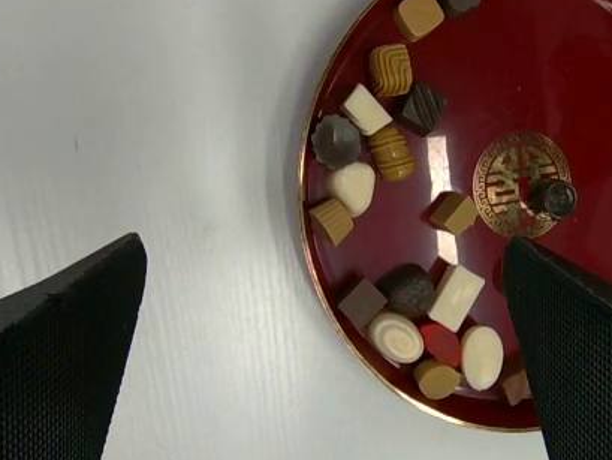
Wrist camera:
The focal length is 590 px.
Approaching the gold emblem located at [516, 161] to sweep it over to the chocolate located at [422, 108]: come at it from the left or right, in camera terms?
Answer:
Right
If crop_x is updated from the chocolate located at [422, 108]'s center x to the gold emblem located at [516, 161]'s center x, does the crop move toward the left or right?
Answer:
Right
